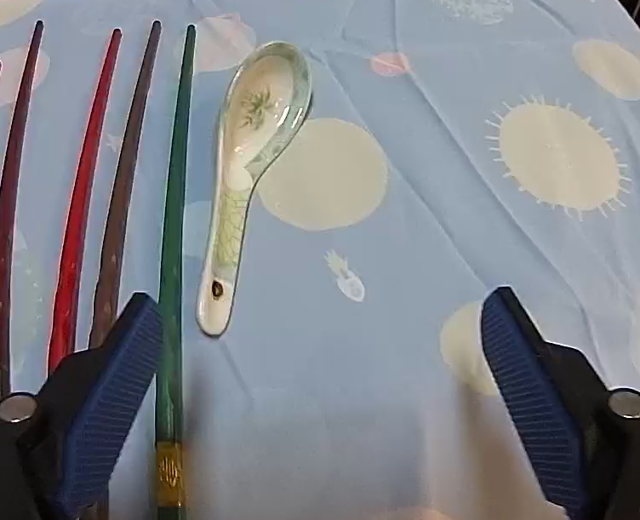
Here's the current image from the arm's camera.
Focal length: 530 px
For this image, determine the depth of the surface at x=42, y=219. Answer in cm. Use a full sentence.
From where the picture was taken, the surface at x=42, y=219 is about 18.6 centimetres away.
Estimate the distance between the camera and the white ceramic spoon at x=249, y=165. Answer in cm. Use a full sentence.
From the lens, the white ceramic spoon at x=249, y=165 is about 20.3 centimetres away.
Let me know the depth of the surface at x=130, y=122. Answer in cm. Use a full sentence.
The camera depth at the surface at x=130, y=122 is 21.1 centimetres.
I need to know if the green chopstick at x=177, y=242 is closer than 30 centimetres to the camera. Yes or no?
yes
